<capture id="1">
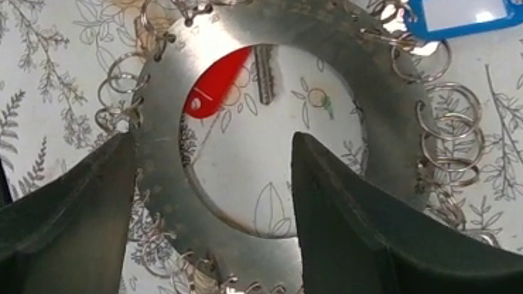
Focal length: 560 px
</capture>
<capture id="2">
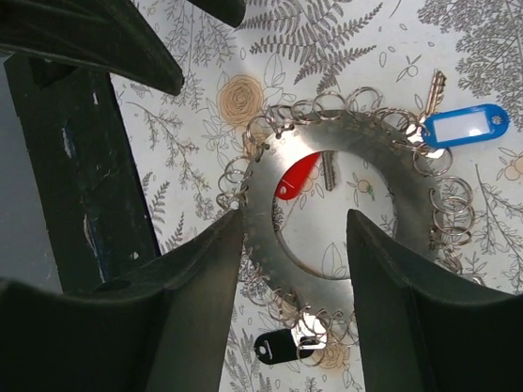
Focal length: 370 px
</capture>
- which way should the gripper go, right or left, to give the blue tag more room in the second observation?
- left
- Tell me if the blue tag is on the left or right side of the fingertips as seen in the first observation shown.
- right
